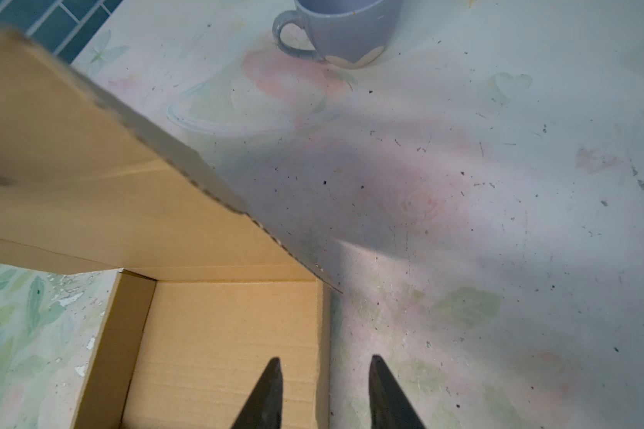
What is the current distance between the fingertips and the box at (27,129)?
101 millimeters.
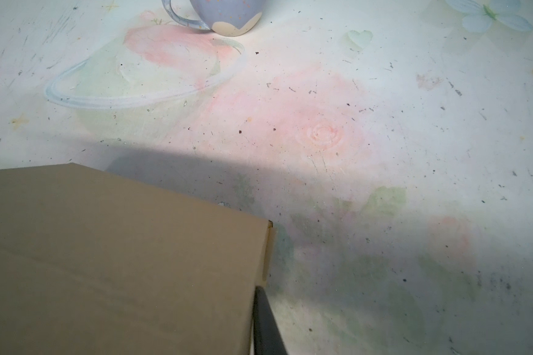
What is the current distance between the fingertips and the lilac mug?
288 millimeters.
